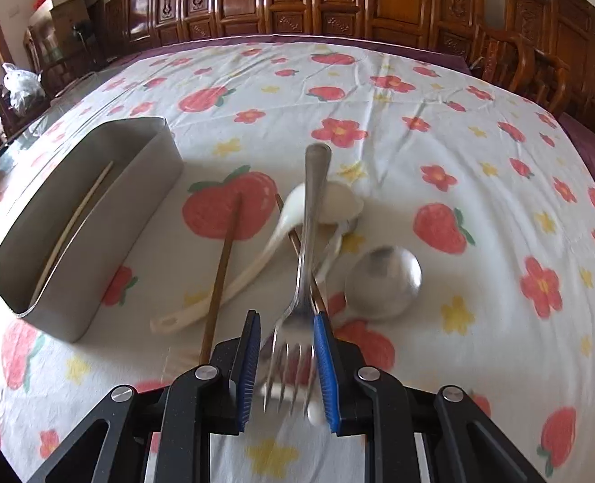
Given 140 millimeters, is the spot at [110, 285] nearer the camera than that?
No.

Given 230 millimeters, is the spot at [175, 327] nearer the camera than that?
Yes.

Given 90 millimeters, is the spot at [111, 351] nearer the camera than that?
No.

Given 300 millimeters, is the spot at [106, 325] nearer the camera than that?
Yes.

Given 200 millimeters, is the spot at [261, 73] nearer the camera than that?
No.

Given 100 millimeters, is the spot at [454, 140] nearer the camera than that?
No.

